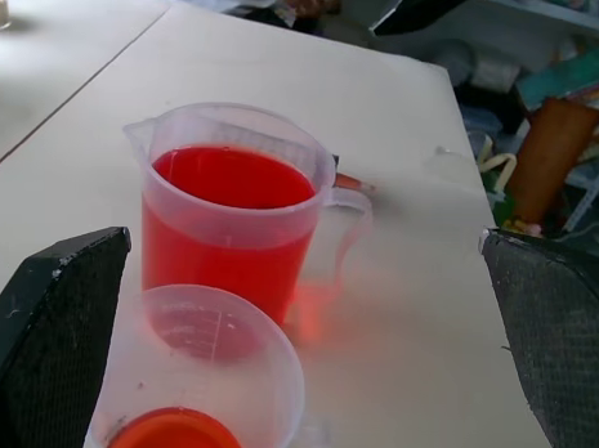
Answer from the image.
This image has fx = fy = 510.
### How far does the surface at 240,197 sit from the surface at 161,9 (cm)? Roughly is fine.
48 centimetres

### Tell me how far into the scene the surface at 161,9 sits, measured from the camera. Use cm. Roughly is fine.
64 centimetres

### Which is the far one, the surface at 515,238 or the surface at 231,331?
the surface at 231,331

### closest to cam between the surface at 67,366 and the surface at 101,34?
the surface at 67,366

